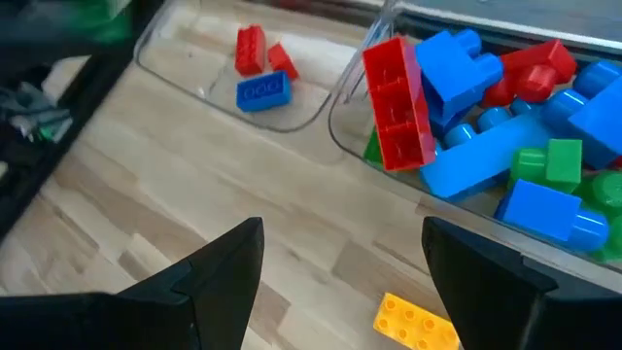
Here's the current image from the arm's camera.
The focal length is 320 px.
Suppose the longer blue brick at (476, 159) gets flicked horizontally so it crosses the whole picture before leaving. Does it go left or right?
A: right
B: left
B

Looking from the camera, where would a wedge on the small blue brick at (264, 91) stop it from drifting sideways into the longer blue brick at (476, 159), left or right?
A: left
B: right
B

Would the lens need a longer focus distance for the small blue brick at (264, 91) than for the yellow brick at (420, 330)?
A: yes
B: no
A

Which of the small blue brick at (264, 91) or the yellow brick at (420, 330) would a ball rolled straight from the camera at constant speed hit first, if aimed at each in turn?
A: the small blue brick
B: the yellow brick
B

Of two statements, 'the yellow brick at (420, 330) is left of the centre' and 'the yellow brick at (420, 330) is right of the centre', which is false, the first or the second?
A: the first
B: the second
A

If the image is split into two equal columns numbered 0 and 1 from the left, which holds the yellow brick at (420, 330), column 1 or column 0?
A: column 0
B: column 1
B

